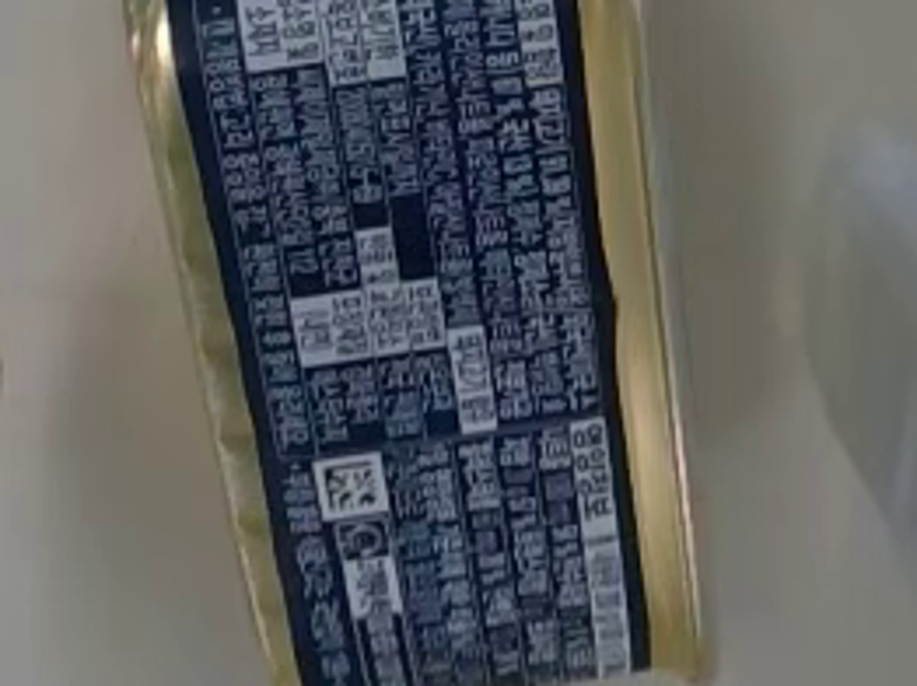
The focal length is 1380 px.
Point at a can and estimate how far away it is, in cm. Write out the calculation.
Pixel: (390, 71)
Opposite edges: (185, 296), (658, 250)
Size in the image = √((658 − 185)² + (296 − 250)²) = 475 px
Actual size ≈ 4.8 cm
Distance = focal length × actual size ÷ size in the image = 1380 × 4.8 ÷ 475 = 13.9 cm
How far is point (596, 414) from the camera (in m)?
0.144
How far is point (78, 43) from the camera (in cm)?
17.8
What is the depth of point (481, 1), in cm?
13.2
